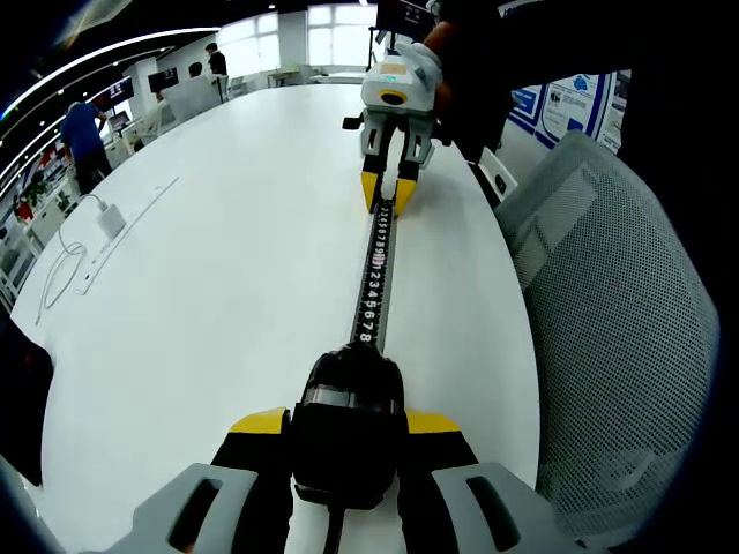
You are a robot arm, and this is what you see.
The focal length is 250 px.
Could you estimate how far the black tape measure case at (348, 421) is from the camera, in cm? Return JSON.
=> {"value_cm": 7.7}
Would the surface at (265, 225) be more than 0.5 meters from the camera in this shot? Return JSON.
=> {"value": false}
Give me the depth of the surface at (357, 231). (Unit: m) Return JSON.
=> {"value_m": 0.268}
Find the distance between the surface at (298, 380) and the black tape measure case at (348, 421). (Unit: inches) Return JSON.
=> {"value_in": 4.2}
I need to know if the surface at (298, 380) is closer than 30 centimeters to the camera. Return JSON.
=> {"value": true}
